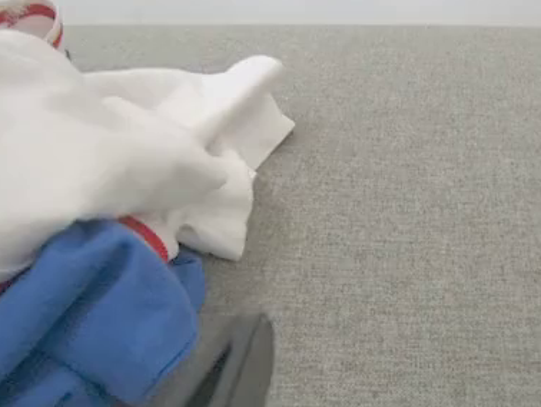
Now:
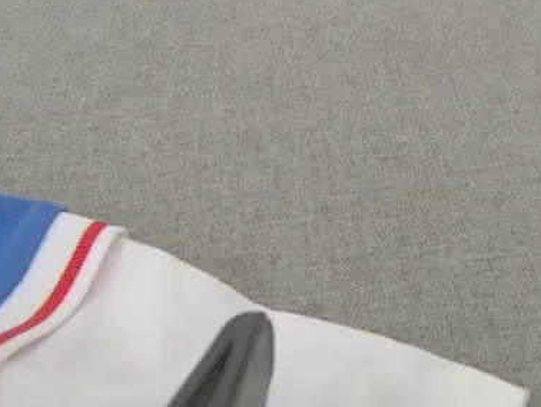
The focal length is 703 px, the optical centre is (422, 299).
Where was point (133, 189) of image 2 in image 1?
[442, 212]
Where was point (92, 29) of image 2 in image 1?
[391, 96]
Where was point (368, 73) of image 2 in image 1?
out of view
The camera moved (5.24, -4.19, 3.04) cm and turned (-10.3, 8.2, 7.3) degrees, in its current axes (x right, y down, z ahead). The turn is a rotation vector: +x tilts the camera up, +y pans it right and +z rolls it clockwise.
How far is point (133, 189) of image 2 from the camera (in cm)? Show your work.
Match in image 1: (442, 212)
Lens distortion: small
Without the rotation = (442, 212) rotated by (10.3, -8.2, -7.3) degrees = (320, 83)
Parallax in x = 320 - 133 = 187 px
Pixels from centre = 320 - 422 = -102 px
Depth = (focal length * move right - pixels from centre * move ahead) / parallax = (703 * 5.24 - (-102) * 3.04) / 187 = (3683.72 - (-310.08)) / 187 = 3993.8 / 187 = 21.4 cm
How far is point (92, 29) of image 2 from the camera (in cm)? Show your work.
Match in image 1: (391, 96)
Lens distortion: small
Without the rotation = (391, 96) rotated by (10.3, -8.2, -7.3) degrees = (246, -43)
Parallax in x = 246 - 92 = 154 px
Pixels from centre = 246 - 422 = -176 px
Depth = (focal length * move right - pixels from centre * move ahead) / parallax = (703 * 5.24 - (-176) * 3.04) / 154 = (3683.72 - (-535.04)) / 154 = 4218.76 / 154 = 27.4 cm
